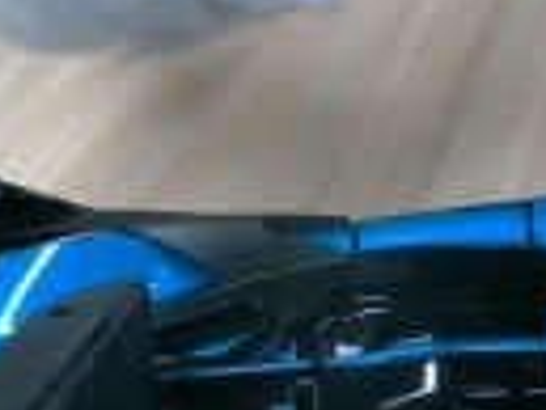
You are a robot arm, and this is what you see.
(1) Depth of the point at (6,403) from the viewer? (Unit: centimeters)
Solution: Relative to the camera, the point at (6,403) sits at a depth of 6.9 centimeters.
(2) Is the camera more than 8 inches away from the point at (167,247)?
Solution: Nope.
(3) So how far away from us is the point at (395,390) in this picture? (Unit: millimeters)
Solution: The depth of the point at (395,390) is 91 millimeters.
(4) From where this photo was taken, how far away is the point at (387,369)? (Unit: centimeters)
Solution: The estimated depth of the point at (387,369) from the camera is 9.2 centimeters.
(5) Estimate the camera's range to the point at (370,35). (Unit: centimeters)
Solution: The depth of the point at (370,35) is 19.2 centimeters.
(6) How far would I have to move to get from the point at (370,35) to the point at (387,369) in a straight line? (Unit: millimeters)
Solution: The real-world distance between the point at (370,35) and the point at (387,369) is approximately 113 millimeters.
